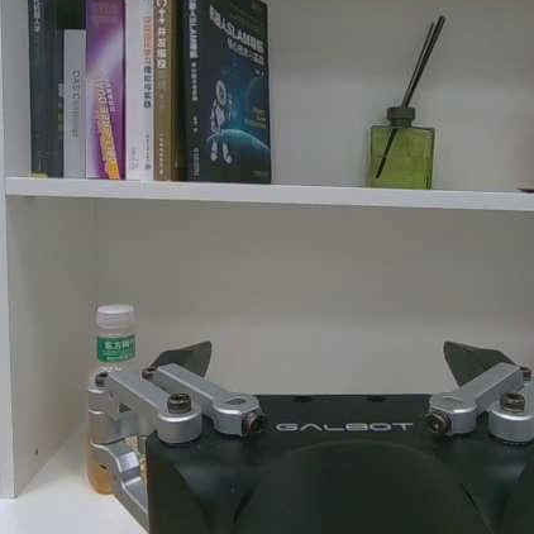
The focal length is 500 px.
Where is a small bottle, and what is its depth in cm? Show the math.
Pixel: (400, 147)
Endpoints: (369, 146), (434, 148)
Apparent span = √((434 - 369)² + (148 - 146)²) = 65 px
Actual span ≈ 9.2 cm
Distance = focal length × actual span / apparent span = 500 × 9.2 / 65 = 70.8 cm
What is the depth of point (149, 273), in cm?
75.2
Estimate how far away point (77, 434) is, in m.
0.678
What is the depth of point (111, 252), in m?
0.747
